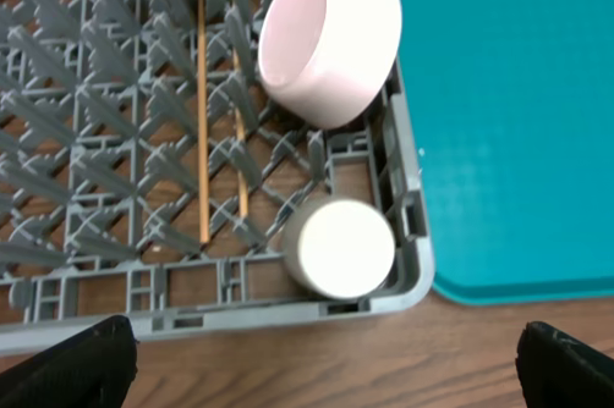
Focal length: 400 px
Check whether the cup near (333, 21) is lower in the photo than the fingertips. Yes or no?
No.
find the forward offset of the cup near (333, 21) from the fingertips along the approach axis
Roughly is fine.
The cup near (333, 21) is 0.20 metres ahead.
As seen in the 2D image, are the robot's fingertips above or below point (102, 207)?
The robot's fingertips appear below point (102, 207) in the 2D image.
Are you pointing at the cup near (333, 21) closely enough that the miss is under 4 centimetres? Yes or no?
no
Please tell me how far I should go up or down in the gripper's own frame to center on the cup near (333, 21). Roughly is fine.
Move the gripper 0.06 metres up.
